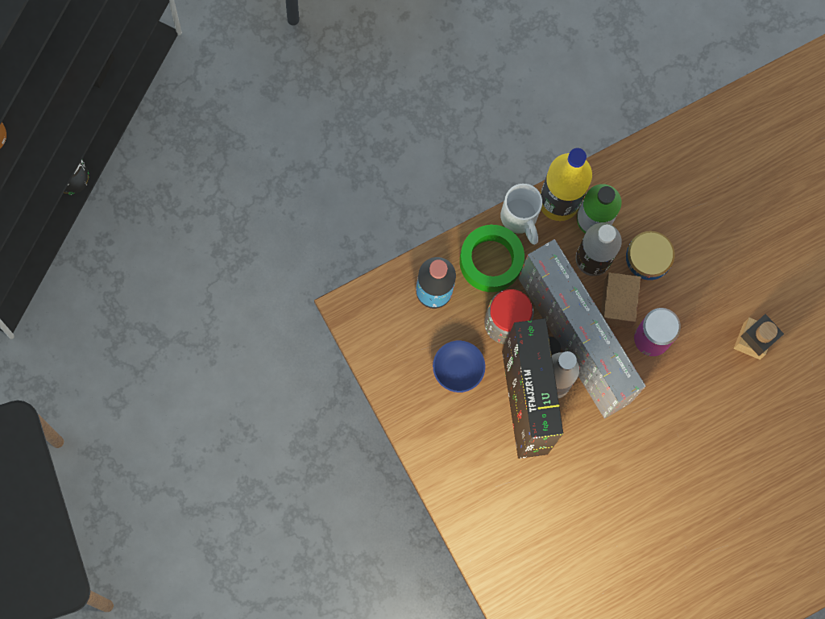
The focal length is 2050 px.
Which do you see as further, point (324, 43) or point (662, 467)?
point (324, 43)

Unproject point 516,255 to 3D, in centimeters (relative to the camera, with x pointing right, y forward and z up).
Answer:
(18.6, 366.8, 9.6)

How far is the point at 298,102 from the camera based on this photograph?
472.7 centimetres

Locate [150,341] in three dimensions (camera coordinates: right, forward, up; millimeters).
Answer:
(-589, 4608, -71)

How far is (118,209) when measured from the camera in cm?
466.5

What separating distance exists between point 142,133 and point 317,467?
0.869 metres

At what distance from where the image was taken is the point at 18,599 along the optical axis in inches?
158.81

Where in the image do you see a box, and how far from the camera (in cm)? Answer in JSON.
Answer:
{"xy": [580, 329], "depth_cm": 349.2}

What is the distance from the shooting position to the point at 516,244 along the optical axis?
3672 mm

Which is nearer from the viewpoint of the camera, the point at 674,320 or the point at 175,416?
the point at 674,320

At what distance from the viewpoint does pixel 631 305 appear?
3.641 meters

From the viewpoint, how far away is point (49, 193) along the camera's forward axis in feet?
14.507

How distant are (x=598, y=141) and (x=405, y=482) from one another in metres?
0.905

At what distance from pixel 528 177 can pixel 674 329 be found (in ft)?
3.930

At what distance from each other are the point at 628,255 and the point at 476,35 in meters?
1.231

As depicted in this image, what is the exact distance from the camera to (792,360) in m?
3.695

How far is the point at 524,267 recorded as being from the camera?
3.596 metres
